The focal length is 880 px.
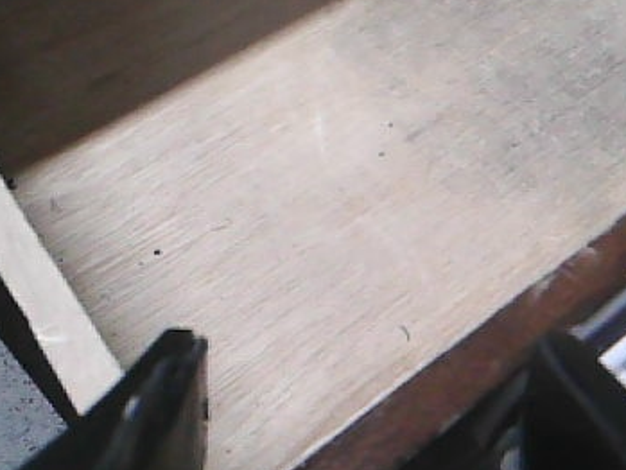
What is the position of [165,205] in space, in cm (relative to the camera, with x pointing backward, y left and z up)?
(-24.4, 4.0, 0.8)

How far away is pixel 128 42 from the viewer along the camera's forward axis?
28.1cm

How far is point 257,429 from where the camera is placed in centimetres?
20.8

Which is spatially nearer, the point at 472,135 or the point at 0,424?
the point at 472,135

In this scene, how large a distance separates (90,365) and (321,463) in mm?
53

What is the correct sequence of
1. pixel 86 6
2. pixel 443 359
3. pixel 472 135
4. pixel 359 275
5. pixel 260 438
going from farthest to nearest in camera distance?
1. pixel 86 6
2. pixel 472 135
3. pixel 359 275
4. pixel 260 438
5. pixel 443 359

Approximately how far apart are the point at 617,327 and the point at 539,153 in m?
0.09

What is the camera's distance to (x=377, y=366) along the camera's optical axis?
8.40 inches

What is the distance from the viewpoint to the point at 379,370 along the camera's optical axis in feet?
0.70

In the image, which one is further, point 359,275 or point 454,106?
point 454,106

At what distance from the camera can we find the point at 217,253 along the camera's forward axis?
0.23 m

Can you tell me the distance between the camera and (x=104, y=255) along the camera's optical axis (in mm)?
237

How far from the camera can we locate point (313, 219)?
23.8 cm

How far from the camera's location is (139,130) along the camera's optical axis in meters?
0.26

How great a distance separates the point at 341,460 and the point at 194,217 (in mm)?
125

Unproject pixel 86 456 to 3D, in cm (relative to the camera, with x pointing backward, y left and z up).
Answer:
(-8.4, 2.0, -2.0)

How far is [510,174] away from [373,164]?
0.124ft

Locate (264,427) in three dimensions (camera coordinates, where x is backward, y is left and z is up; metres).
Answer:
(-0.208, 0.011, -0.043)

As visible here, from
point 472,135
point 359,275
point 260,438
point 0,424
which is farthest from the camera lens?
point 0,424

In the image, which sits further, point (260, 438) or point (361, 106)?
point (361, 106)

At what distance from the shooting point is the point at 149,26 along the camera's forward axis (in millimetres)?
285

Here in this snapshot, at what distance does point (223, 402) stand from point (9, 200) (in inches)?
2.67

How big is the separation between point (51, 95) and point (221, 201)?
0.224 feet
